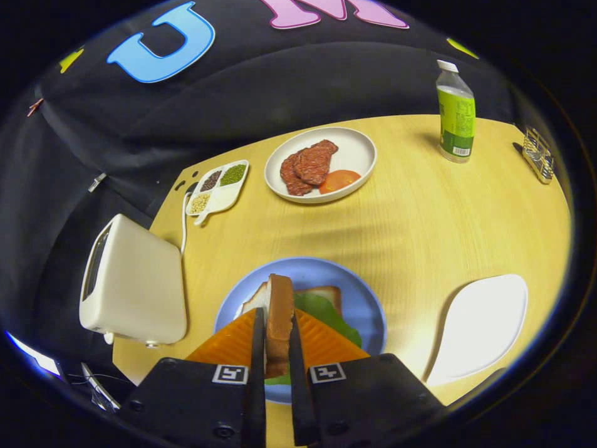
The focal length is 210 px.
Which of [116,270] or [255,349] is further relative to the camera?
[116,270]

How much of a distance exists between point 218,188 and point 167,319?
0.319m

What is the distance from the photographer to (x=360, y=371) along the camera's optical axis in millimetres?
59

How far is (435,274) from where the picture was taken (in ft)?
0.631

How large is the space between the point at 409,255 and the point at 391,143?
26.6 centimetres

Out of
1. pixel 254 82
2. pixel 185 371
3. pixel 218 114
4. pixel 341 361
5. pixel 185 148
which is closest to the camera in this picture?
pixel 185 371

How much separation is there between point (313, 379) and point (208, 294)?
270mm

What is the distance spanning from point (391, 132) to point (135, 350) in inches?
30.15

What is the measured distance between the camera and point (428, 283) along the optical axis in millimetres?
189

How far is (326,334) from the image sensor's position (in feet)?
0.333

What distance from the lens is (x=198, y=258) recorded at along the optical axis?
33.3 cm

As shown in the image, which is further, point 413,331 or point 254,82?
point 254,82

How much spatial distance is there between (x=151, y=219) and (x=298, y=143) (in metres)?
0.816

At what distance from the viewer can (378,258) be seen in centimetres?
23.1

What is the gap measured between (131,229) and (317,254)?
29.0 cm

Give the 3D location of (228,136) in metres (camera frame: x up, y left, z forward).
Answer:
(0.309, 0.206, 0.550)

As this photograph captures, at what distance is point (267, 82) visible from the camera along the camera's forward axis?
38.6cm

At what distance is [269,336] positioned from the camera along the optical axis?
98 millimetres

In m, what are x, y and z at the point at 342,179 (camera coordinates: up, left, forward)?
(0.081, -0.071, 0.317)

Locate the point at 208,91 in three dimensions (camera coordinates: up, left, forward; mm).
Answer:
(412, 222, 396)

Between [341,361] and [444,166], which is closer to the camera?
[341,361]

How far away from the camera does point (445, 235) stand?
214 mm

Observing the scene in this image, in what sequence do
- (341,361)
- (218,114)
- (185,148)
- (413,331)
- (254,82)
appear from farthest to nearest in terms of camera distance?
(185,148), (218,114), (254,82), (413,331), (341,361)
